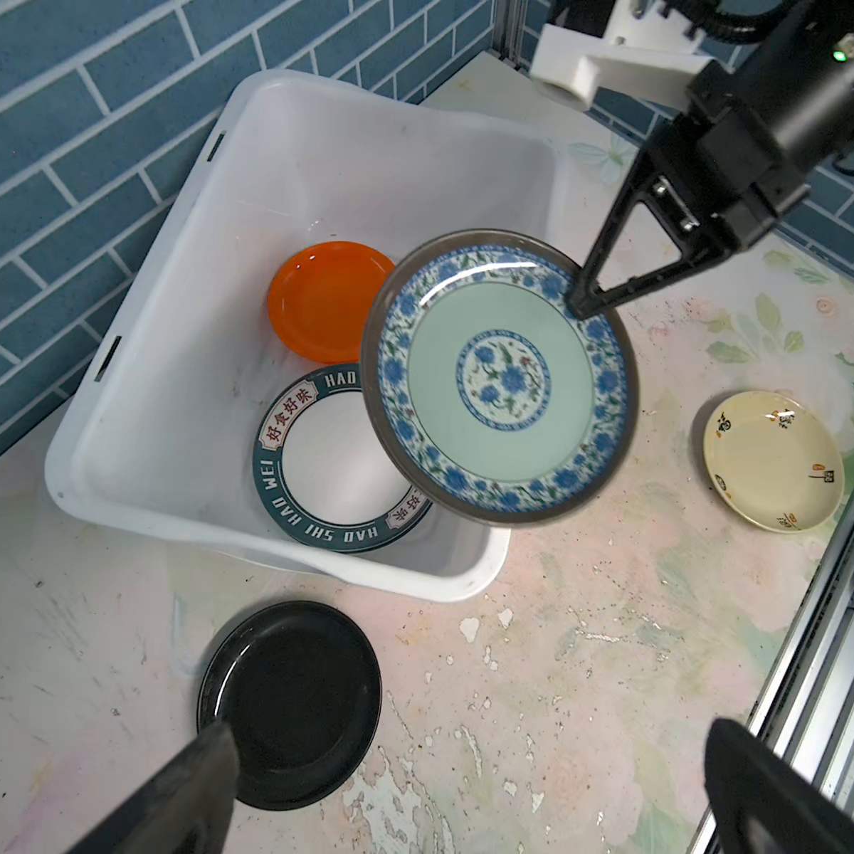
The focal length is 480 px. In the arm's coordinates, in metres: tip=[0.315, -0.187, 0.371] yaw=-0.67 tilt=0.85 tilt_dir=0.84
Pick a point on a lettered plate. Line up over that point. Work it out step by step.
Lettered plate: at (335, 457)
Spot straight below the gripper: (435, 688)
Gap right in the picture ≈ -0.102 m
Gap up in the picture ≈ 0.193 m
Picture right, in the arm's axes = (cos(yaw), sin(yaw)) = (cos(-0.67), sin(-0.67)) = (0.784, -0.621)
Picture up, in the arm's axes = (-sin(yaw), cos(yaw)) = (0.621, 0.784)
Move = gap right · picture right + gap up · picture up = -0.102 · (0.784, -0.621) + 0.193 · (0.621, 0.784) = (0.040, 0.215) m
Goal = tip + move = (0.315, -0.187) + (0.040, 0.215) = (0.355, 0.028) m
Distance to move = √(0.040² + 0.215²) = 0.219 m
Lined up before the move (within 0.02 m)? 0.219 ≥ 0.02, so no
